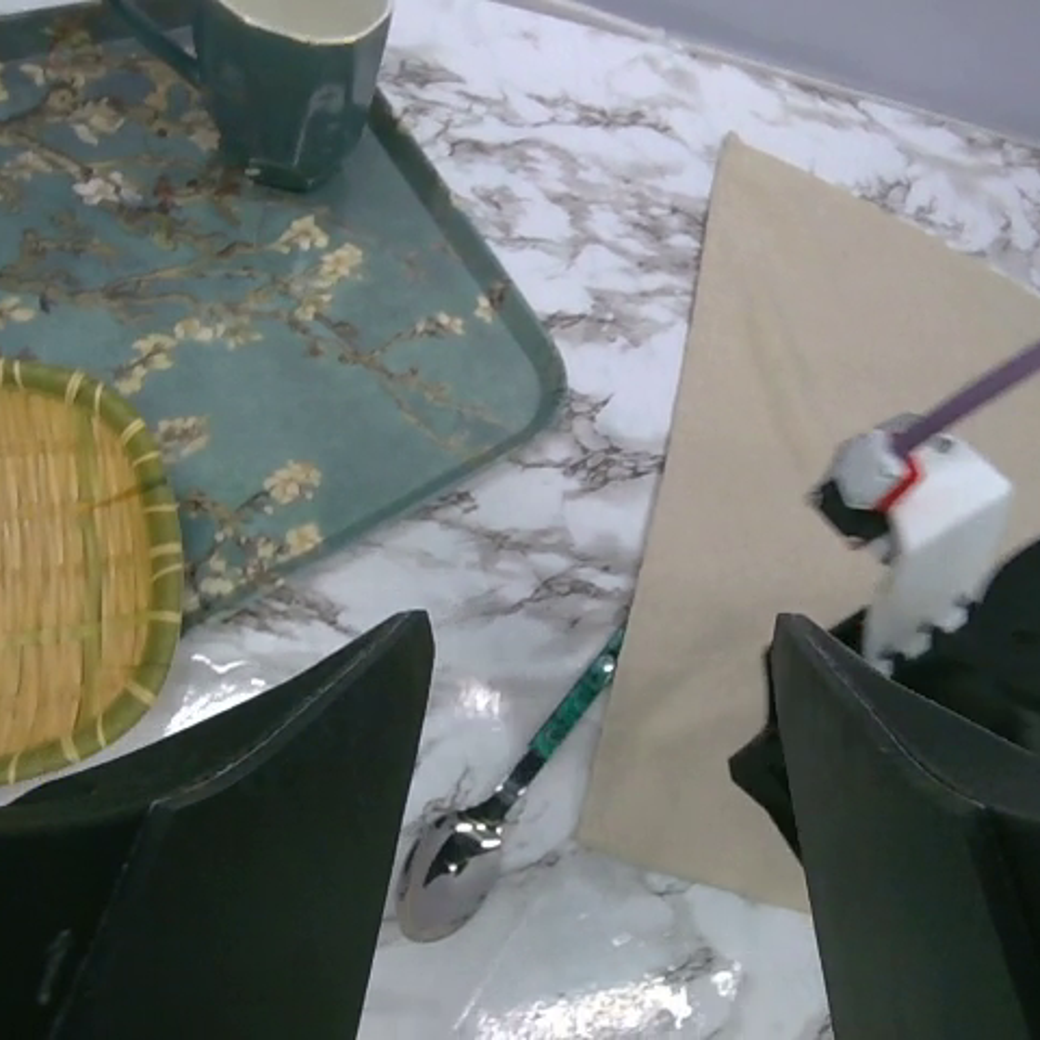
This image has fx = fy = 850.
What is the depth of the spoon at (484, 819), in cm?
39.5
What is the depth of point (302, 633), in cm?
39.5
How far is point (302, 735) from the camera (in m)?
0.09
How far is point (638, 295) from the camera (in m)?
0.53
